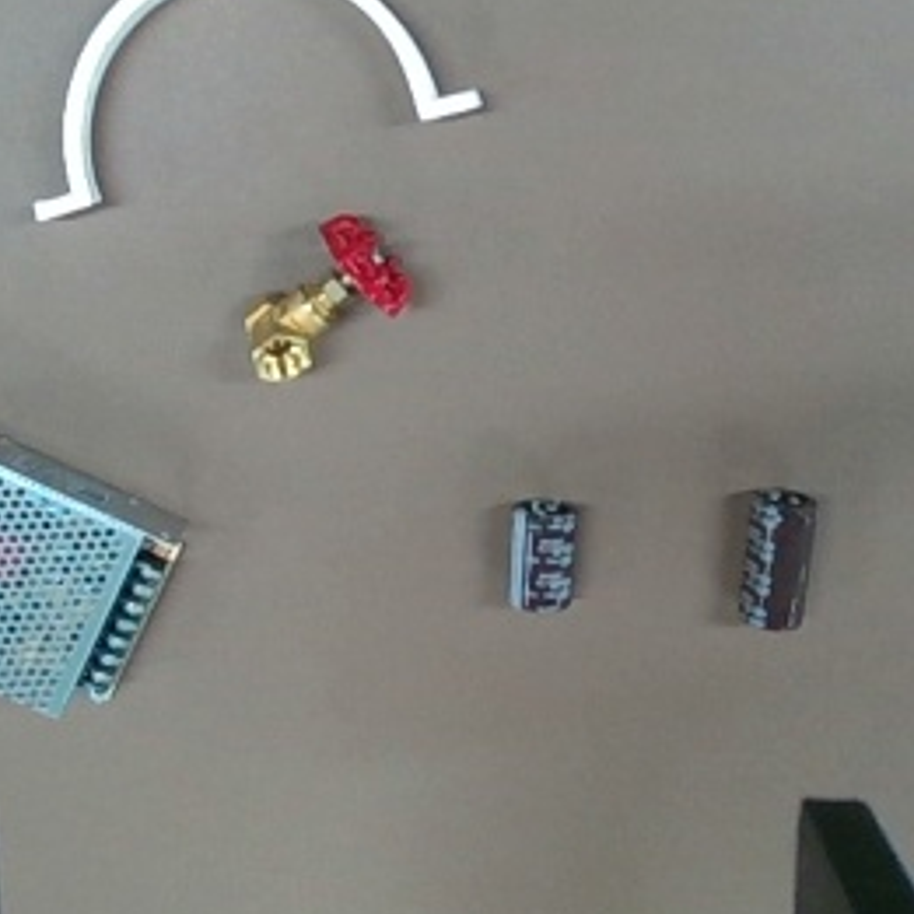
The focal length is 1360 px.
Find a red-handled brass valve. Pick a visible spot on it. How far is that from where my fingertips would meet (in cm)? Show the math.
Where the fingertips would meet: pixel (395, 874), depth ≈ 16.4 cm
Red-handled brass valve: pixel (285, 320), depth ≈ 59.6 cm
Ahead = object depth − fingertip depth = 59.6 − 16.4 = 43.2 cm
Right of the fingertips ≈ -7.5 cm
Down from the fingertips ≈ -8.0 cm
Distance = √(ahead² + right² + down²) = √(43.2² + (-7.5)² + (-8.0)²) = 44.6 cm
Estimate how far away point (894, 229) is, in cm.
63.2
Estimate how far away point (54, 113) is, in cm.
60.5
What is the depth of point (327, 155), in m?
0.614
